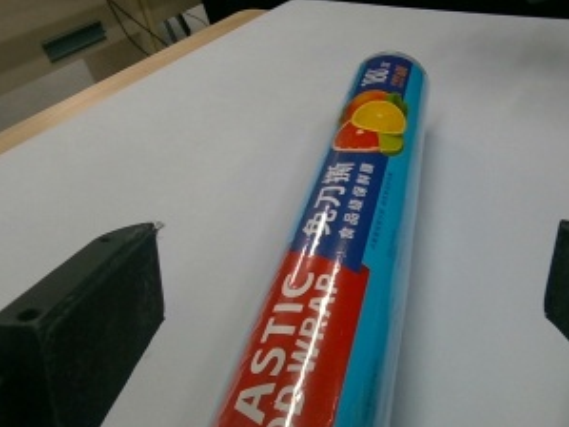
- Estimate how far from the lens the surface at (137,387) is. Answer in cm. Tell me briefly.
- Depth: 19.4 cm.
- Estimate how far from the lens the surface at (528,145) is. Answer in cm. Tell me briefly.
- Depth: 27.9 cm.
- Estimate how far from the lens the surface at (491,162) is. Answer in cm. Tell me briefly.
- Depth: 27.2 cm.
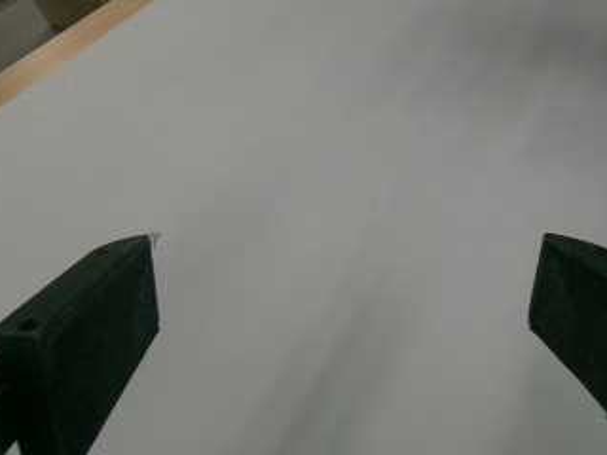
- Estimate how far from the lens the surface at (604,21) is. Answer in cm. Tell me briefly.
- Depth: 29.5 cm.
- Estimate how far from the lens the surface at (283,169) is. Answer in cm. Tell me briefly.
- Depth: 25.0 cm.
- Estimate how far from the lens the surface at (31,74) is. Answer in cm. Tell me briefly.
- Depth: 38.8 cm.
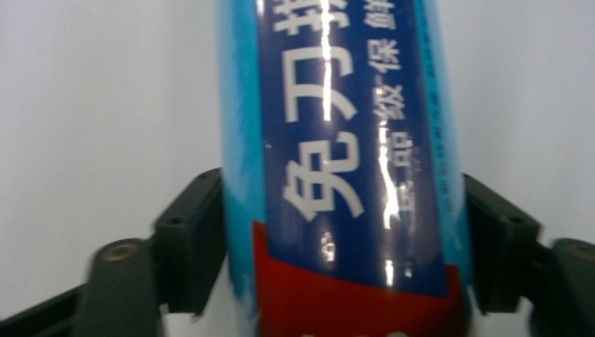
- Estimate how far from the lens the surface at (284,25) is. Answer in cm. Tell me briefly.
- Depth: 6.5 cm.
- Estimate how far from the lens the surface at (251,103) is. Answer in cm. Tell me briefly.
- Depth: 6.8 cm.
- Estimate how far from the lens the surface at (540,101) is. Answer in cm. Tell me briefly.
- Depth: 14.2 cm.
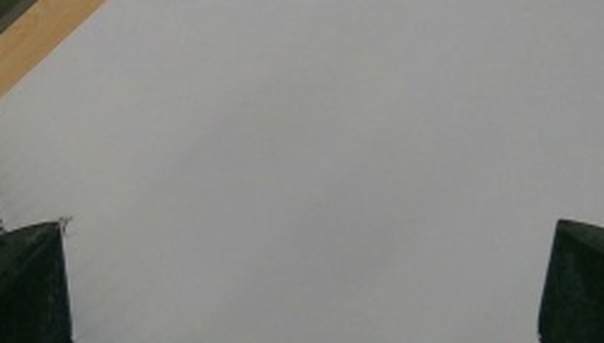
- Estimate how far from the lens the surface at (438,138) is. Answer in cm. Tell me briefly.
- Depth: 28.1 cm.
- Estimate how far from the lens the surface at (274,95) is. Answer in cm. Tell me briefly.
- Depth: 31.9 cm.
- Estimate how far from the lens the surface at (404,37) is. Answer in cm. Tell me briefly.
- Depth: 31.4 cm.
